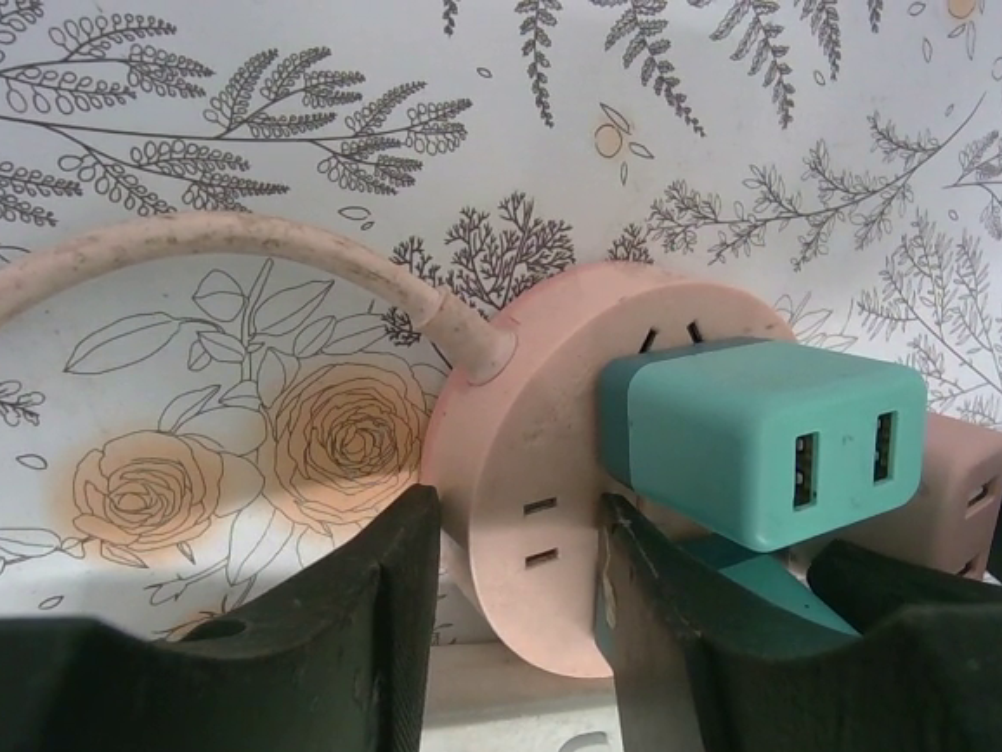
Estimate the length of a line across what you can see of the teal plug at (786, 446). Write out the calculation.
Real size ≈ 5.9 cm
Edge pixels: (598, 446), (923, 446)
Size in pixels = 923 − 598 = 325 px
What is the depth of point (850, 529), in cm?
14.1
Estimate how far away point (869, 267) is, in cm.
21.1
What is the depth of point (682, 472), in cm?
11.9
